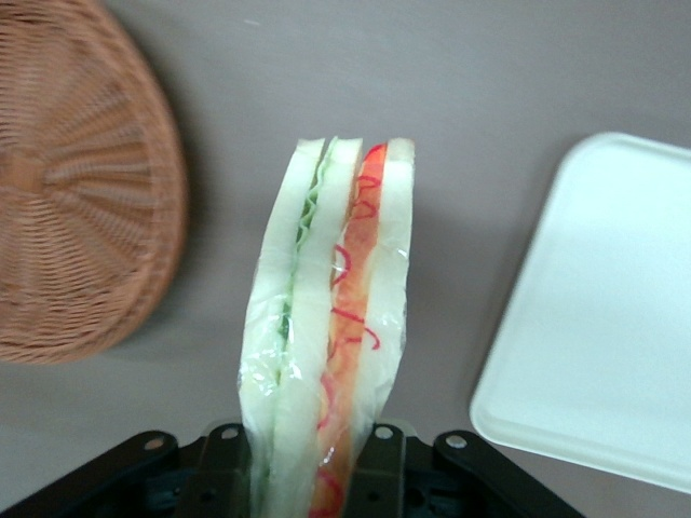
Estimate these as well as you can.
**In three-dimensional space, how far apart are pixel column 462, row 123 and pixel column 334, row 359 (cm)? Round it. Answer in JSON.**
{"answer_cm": 24}

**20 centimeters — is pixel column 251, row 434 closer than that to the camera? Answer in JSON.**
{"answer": true}

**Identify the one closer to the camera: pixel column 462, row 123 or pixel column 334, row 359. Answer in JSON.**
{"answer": "pixel column 334, row 359"}

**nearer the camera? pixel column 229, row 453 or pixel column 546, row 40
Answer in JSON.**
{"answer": "pixel column 229, row 453"}

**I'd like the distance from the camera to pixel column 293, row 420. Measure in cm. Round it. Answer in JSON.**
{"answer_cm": 11}

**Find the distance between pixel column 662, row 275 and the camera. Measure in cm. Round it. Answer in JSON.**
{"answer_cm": 32}

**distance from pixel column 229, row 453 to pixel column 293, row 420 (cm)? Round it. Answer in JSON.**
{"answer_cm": 2}

